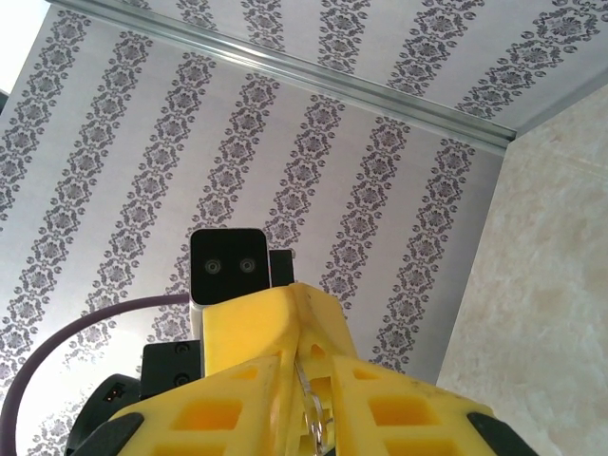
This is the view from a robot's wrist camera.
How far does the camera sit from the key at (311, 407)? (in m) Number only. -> 0.112
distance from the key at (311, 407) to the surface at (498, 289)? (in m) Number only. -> 0.501
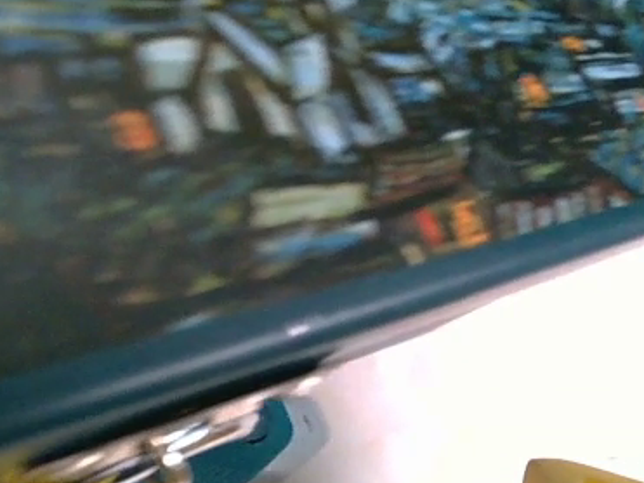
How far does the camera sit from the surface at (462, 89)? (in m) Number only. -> 0.058
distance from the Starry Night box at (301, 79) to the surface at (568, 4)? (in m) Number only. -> 0.033
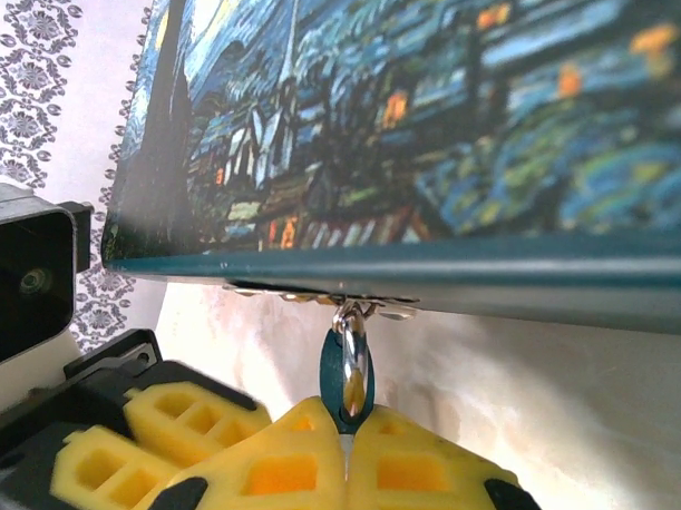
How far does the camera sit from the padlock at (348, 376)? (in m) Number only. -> 0.087
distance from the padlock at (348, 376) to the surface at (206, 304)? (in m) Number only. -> 0.342
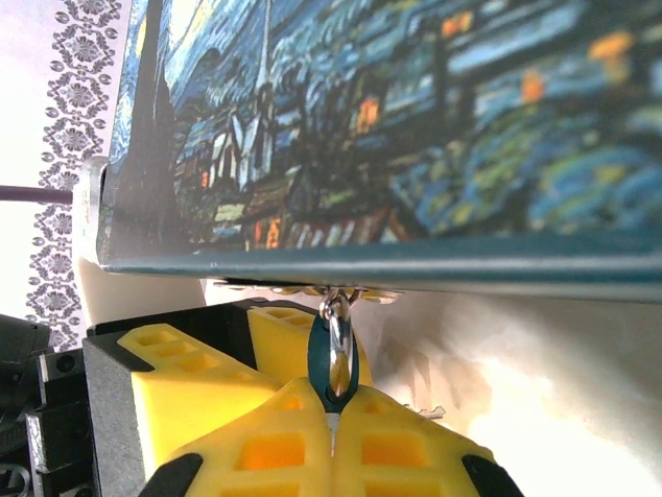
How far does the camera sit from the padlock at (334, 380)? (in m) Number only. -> 0.089
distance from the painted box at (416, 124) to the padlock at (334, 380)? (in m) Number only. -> 0.061
